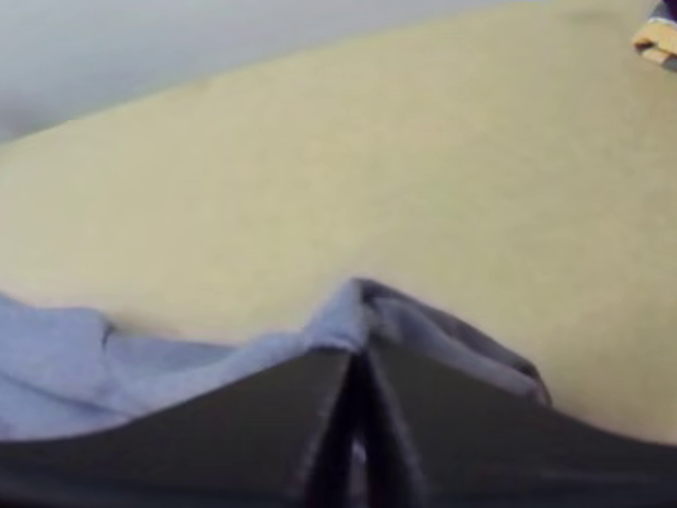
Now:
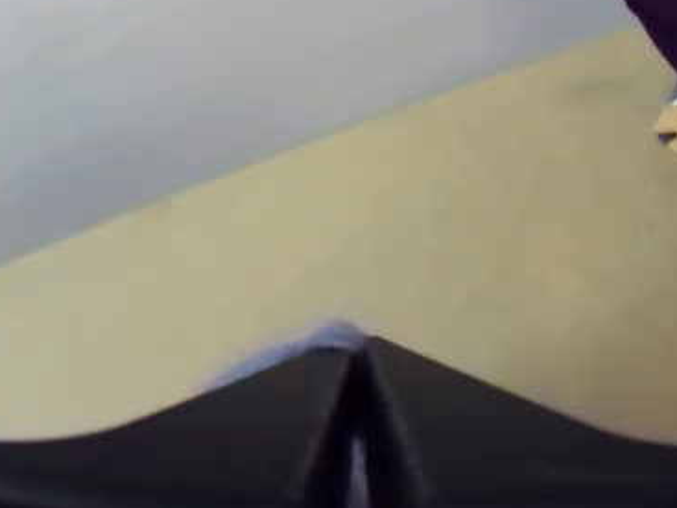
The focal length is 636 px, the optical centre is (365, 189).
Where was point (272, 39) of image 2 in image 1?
out of view
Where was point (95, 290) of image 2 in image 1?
[130, 144]
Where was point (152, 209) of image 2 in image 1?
[192, 86]
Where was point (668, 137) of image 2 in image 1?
[644, 47]
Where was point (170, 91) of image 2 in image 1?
out of view
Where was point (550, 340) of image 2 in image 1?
[536, 167]
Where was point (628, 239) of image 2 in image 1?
[604, 108]
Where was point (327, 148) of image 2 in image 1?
[360, 45]
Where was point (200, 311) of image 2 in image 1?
[233, 152]
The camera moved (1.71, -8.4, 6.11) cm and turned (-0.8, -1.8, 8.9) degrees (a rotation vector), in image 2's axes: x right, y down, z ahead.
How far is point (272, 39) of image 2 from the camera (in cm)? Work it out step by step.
Match in image 1: out of view, so can't triangulate
Depth ≈ 44.7 cm
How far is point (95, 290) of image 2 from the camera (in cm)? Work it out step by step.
Match in image 1: (130, 144)
Lens distortion: too large to triangulate
Depth ≈ 40.6 cm
